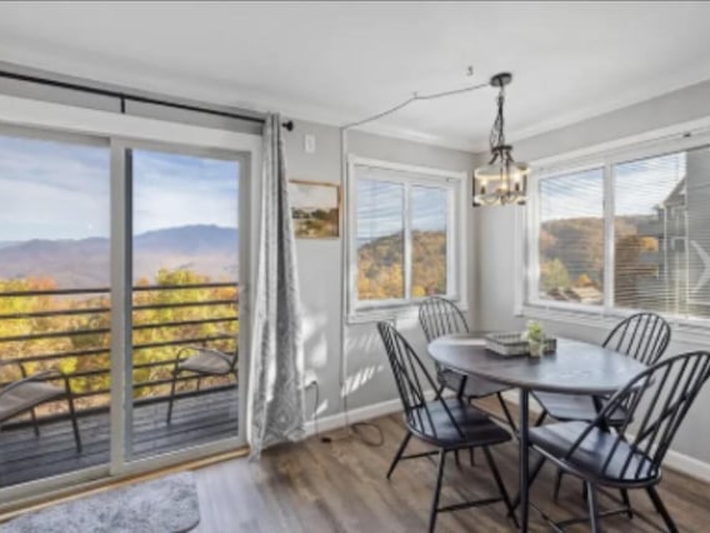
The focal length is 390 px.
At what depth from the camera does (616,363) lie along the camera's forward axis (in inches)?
86.0

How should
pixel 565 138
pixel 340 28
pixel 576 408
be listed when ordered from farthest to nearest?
1. pixel 565 138
2. pixel 576 408
3. pixel 340 28

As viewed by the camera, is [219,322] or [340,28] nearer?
[340,28]

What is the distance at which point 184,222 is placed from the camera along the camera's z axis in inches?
105

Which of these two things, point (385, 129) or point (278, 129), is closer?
point (278, 129)

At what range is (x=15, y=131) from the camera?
2138mm

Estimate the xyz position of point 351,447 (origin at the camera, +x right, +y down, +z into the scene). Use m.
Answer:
(-0.03, 1.32, 2.88)

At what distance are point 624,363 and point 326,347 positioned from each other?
1.95 metres

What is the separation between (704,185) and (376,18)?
234 centimetres

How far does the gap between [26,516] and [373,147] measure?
335cm

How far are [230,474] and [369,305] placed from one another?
1.67 meters

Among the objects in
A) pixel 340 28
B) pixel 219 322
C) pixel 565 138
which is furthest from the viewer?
pixel 565 138

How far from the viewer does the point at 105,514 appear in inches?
80.8

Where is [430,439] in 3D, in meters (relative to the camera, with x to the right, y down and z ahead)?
(0.38, 0.88, 2.03)

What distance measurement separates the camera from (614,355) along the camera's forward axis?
235cm

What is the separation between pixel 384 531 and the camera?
6.57ft

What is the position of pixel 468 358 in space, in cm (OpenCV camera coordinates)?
(64, 52, 226)

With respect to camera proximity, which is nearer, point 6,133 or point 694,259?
point 6,133

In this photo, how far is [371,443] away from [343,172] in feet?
6.98

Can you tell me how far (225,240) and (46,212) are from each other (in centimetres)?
106

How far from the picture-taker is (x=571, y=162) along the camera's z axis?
334 centimetres

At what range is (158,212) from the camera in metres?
2.58

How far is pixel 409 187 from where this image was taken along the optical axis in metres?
3.74
